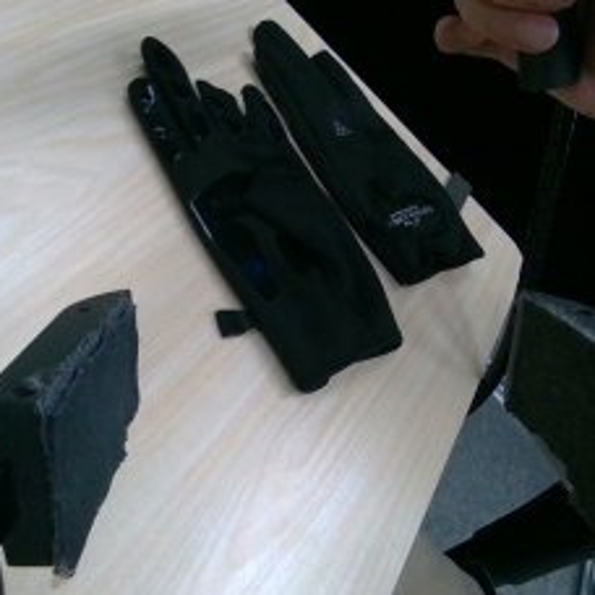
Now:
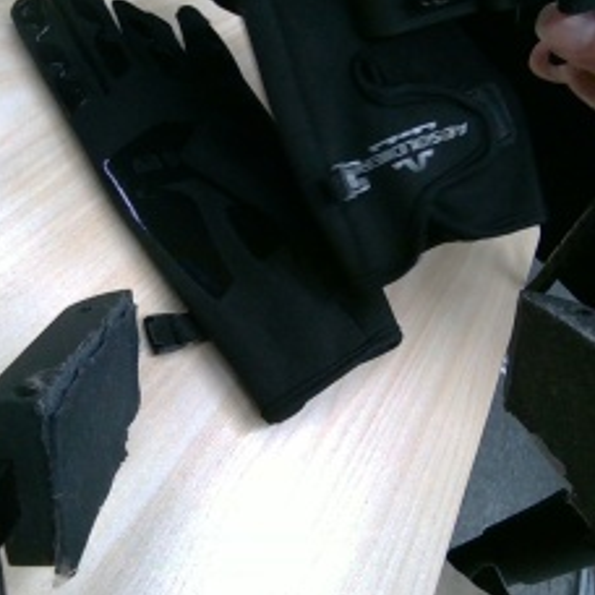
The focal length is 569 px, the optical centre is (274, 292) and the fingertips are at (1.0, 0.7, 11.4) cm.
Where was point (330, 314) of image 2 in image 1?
[349, 317]
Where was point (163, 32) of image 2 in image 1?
[229, 103]
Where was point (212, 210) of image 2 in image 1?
[265, 237]
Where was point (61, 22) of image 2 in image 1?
[162, 98]
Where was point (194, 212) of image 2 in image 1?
[251, 238]
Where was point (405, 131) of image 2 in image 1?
[404, 209]
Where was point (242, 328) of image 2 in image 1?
[285, 322]
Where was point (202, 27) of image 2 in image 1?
[258, 100]
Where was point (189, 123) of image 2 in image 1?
[251, 174]
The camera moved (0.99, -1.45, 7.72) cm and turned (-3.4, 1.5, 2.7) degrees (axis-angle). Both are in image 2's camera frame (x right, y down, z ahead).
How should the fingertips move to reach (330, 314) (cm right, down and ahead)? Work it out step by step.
Same point in image 1: (349, 317)
Lens distortion: small
Without the rotation = (349, 317) rotated by (3.4, -1.5, -2.7) degrees = (334, 280)
Parallax in y = 280 − 314 = -34 px
Pixels from centre = 280 − 292 = -12 px
Depth = (focal length × move down − pixels from centre × move ahead) ÷ parallax = (569 × (-1.45) − (-12) × 7.72) ÷ (-34) = (-825.05 − (-92.64)) ÷ (-34) = -732.41 ÷ (-34) = 21.5 cm
Right of the camera = (x − centre x) × depth ÷ focal length = (330 − 274) × 21.5 ÷ 569 = 2.1 cm
Down from the camera = (y − centre y) × depth ÷ focal length = (314 − 292) × 21.5 ÷ 569 = 0.8 cm
Offset = (right, down, depth) − fingertips = (2.1, 0.8, 21.5) − (1.0, 0.7, 11.4) = (1.1, 0.1, 10.1) cm
Would the fingertips close on that exact spot? no
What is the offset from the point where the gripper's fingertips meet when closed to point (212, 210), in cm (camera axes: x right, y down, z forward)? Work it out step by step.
Same point in image 1: (265, 237)
Lens distortion: small
Without the rotation = (265, 237) rotated by (3.4, -1.5, -2.7) degrees = (247, 203)
Parallax in x = 247 − 212 = 35 px
Pixels from centre = 247 − 274 = -27 px
Depth = (focal length × move right − pixels from centre × move ahead) ÷ parallax = (569 × 0.99 − (-27) × 7.72) ÷ 35 = (563.31 − (-208.44)) ÷ 35 = 771.75 ÷ 35 = 22.1 cm
Right of the camera = (x − centre x) × depth ÷ focal length = (212 − 274) × 22.1 ÷ 569 = -2.4 cm
Down from the camera = (y − centre y) × depth ÷ focal length = (210 − 292) × 22.1 ÷ 569 = -3.2 cm
Offset = (right, down, depth) − fingertips = (-2.4, -3.2, 22.1) − (1.0, 0.7, 11.4) = (-3.4, -3.9, 10.7) cm
Would the fingertips close on that exact spot? no
